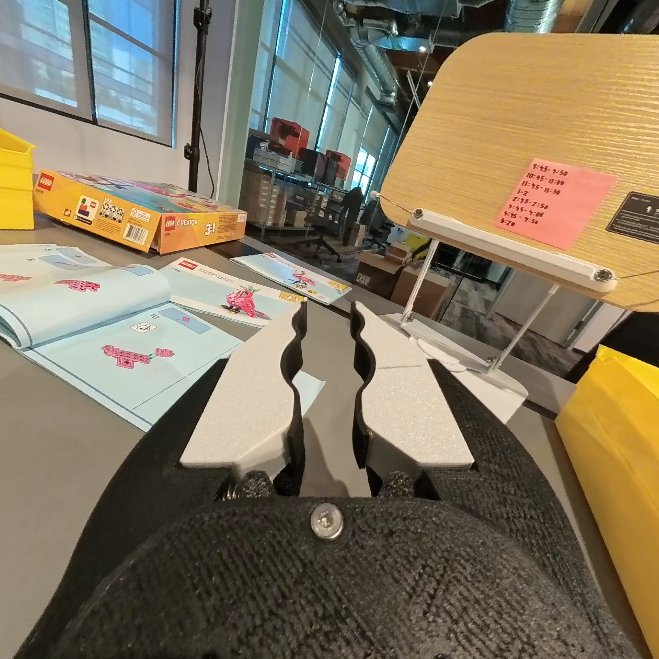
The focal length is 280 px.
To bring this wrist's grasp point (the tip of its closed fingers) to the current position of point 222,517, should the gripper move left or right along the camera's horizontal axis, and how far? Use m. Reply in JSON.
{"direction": "left", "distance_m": 0.019}

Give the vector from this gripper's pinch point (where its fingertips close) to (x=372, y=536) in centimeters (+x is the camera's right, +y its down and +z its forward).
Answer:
(0.8, 5.0, -10.5)

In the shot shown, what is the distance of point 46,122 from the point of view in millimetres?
2072

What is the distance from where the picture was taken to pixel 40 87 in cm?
202.4

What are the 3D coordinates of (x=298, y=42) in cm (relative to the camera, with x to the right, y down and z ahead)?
(-42.8, -390.7, 376.7)

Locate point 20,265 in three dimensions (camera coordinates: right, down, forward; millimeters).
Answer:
(-320, -66, 286)

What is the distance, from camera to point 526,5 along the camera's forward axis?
98.76 inches

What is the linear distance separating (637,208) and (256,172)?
3.885m

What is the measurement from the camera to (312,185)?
432.2 cm

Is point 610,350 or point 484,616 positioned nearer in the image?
point 484,616

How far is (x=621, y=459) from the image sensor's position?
0.214 metres

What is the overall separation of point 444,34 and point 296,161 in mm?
2216

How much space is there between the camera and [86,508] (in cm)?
13.1

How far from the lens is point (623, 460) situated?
21.2cm

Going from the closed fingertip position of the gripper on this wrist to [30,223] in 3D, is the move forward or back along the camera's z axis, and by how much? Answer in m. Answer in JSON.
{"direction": "forward", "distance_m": 0.205}

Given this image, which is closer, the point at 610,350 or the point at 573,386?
the point at 610,350

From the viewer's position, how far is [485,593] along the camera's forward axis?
1.65 inches

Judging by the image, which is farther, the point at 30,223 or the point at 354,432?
the point at 30,223

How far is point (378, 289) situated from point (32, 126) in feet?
10.266

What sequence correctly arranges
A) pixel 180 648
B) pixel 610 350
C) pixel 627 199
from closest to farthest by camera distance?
1. pixel 180 648
2. pixel 627 199
3. pixel 610 350

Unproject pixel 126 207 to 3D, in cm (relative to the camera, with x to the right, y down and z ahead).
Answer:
(-28.4, -17.0, 38.6)

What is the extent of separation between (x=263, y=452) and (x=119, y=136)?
3.524 m

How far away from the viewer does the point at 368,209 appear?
4.889 meters

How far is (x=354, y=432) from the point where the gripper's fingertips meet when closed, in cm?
11.4

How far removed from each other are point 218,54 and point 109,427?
12.427 ft

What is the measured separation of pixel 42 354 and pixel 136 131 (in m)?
3.492

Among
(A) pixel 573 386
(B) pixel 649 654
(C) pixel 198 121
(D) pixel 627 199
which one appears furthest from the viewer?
(C) pixel 198 121
